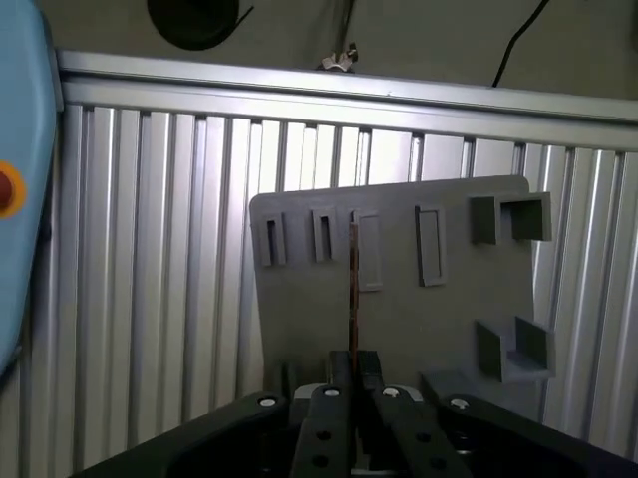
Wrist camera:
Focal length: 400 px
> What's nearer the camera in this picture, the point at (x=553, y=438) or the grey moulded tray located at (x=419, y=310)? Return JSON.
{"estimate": "point at (x=553, y=438)"}
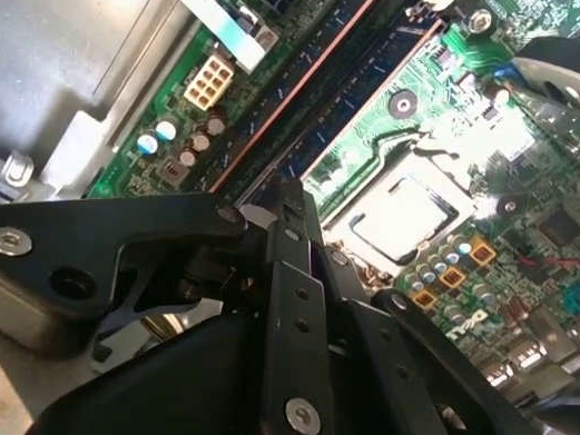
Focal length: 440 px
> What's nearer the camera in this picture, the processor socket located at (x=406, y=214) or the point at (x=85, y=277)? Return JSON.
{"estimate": "point at (x=85, y=277)"}
